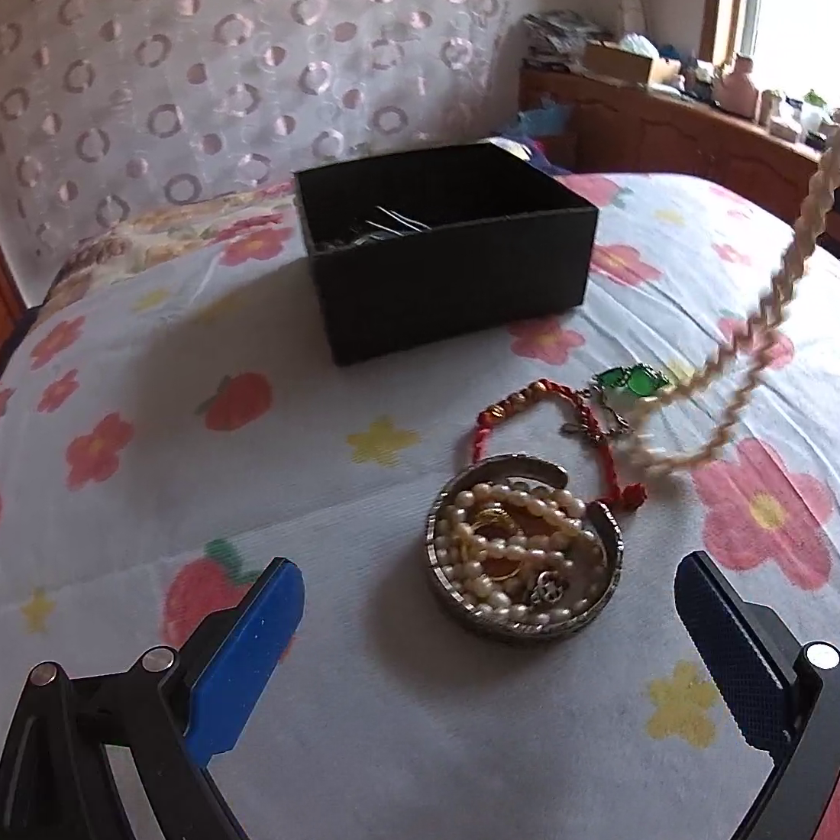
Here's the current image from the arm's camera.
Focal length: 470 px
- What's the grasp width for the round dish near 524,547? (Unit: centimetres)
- 5.9 cm
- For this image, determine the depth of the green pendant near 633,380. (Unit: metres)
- 0.187 m
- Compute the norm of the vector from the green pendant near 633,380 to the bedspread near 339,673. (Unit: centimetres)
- 15.3 cm
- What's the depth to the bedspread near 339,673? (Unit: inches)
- 4.5 in
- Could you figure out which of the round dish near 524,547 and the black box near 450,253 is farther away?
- the black box
